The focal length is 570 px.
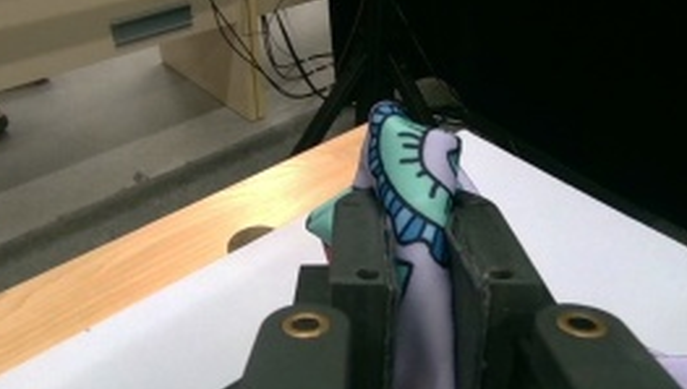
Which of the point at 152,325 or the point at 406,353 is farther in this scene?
the point at 152,325

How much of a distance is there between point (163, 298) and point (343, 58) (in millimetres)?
1190

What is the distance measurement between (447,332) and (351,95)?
1.483 meters

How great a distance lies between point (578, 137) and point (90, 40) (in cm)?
112.5

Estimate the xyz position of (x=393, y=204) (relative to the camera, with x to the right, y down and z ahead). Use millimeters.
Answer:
(9, 2, 105)

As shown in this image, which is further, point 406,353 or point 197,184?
point 197,184

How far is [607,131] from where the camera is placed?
110.9 cm

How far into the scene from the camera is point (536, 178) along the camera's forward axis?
1.722 ft

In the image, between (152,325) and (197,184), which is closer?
(152,325)

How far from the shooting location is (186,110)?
5.975ft

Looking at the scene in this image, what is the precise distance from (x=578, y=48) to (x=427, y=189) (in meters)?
1.110

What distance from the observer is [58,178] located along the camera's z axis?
1535 mm

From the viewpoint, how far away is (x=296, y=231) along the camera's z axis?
466 mm

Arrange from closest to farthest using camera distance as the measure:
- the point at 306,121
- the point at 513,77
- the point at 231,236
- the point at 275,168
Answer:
the point at 231,236 → the point at 275,168 → the point at 513,77 → the point at 306,121

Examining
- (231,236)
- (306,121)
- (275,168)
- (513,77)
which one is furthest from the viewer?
(306,121)

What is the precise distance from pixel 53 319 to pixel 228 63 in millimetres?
1417

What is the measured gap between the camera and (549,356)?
6.6 centimetres

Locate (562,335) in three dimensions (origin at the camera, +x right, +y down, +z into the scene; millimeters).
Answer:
(27, 17, 68)

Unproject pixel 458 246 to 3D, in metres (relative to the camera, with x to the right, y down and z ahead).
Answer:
(0.019, 0.008, 0.091)

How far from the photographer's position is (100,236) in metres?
1.361

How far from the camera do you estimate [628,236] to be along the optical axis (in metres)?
0.462

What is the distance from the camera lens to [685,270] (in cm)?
43.2

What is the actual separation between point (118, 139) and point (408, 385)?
1.747m
